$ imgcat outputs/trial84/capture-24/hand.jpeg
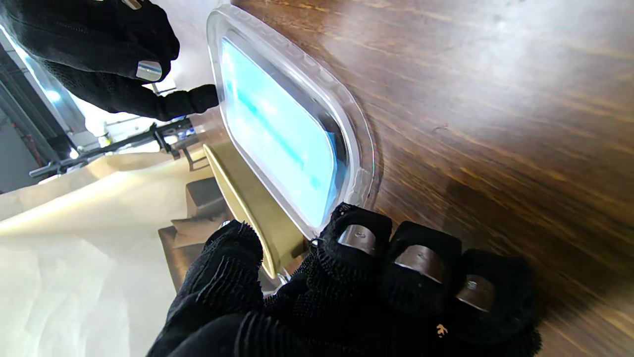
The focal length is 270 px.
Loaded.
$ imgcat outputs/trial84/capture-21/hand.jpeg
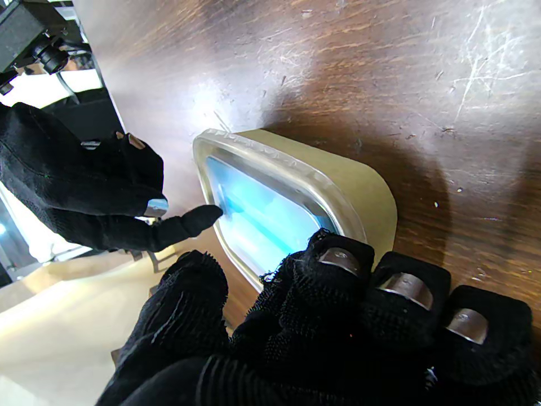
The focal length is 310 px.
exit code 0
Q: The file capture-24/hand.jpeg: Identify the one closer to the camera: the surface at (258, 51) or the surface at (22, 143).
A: the surface at (258, 51)
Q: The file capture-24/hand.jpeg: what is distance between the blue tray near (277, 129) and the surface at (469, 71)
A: 14.8 centimetres
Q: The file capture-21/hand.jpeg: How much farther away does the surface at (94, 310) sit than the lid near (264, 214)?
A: 50.6 centimetres
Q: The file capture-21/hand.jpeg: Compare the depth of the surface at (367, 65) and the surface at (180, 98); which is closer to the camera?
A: the surface at (367, 65)
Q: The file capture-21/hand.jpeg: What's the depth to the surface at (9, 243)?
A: 354.8 centimetres
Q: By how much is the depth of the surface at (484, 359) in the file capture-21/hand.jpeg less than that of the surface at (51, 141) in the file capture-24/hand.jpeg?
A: 368.2 centimetres
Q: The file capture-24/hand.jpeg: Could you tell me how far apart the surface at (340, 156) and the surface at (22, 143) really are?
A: 531.0 centimetres
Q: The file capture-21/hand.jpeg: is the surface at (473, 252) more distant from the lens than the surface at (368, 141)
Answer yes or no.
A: no
